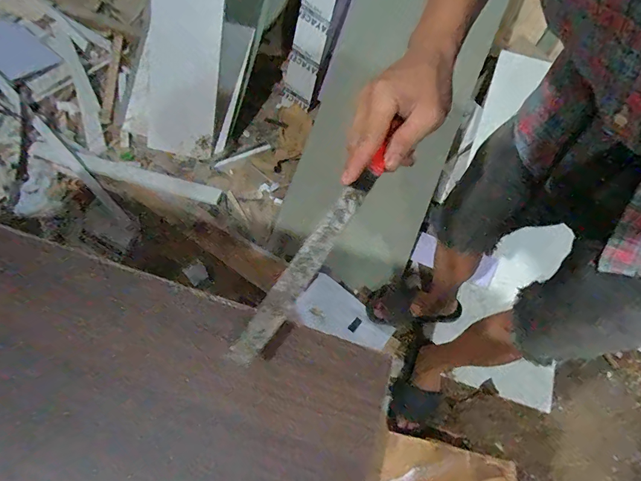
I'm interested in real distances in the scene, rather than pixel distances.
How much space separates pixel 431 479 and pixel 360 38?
4.839 feet

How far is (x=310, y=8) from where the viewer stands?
132.2 cm

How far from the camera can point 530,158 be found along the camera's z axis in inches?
19.68

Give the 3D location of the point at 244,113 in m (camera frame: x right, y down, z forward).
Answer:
(-0.300, -0.502, 1.472)

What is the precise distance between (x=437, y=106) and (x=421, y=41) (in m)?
0.06

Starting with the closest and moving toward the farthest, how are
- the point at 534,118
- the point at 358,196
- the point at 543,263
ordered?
1. the point at 358,196
2. the point at 534,118
3. the point at 543,263

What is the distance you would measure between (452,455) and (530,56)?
1337 mm

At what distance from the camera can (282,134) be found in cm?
148.0

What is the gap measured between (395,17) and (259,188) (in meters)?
0.82

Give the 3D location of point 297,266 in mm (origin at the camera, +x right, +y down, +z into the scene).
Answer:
(-18, 20, 290)

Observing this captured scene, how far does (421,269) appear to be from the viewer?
1.18 metres

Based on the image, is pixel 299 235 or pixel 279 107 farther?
pixel 279 107

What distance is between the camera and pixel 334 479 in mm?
258

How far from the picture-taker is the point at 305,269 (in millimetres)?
289

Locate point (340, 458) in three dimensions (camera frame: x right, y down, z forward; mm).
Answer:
(14, 155, 265)

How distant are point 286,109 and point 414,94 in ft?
4.05

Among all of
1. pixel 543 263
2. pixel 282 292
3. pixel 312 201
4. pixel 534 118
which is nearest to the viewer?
pixel 282 292

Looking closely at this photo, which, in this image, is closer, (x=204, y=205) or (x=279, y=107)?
(x=204, y=205)

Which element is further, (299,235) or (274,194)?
(274,194)

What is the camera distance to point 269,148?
1.42m

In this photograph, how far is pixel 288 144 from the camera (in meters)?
1.48

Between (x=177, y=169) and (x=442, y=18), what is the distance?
1141mm

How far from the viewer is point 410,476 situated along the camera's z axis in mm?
260
